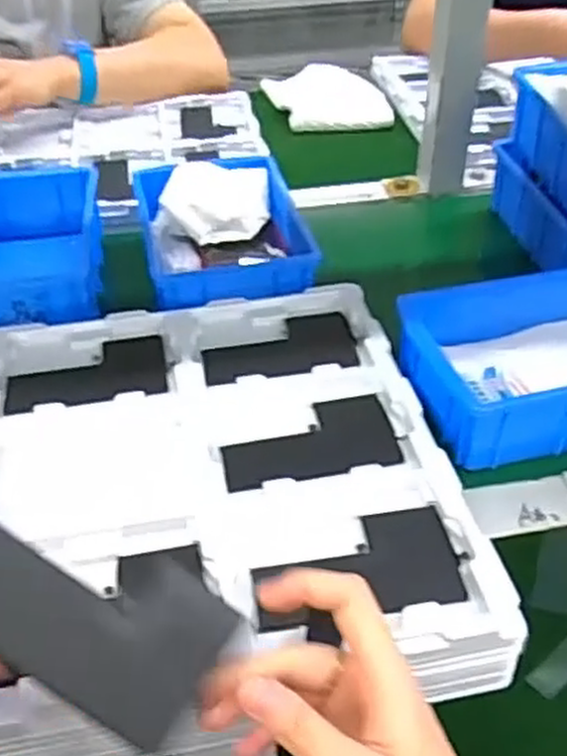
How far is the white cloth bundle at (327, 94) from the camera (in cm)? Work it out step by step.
Edge pixels: (268, 99), (385, 96)
Actual size ≈ 14.7 cm
Apparent size = sqrt((385 - 268)^2 + (99 - 96)^2) = 117 px
Focal length ≈ 760 px
Depth = focal length * actual size / apparent size = 760 * 14.7 / 117 = 95.5 cm
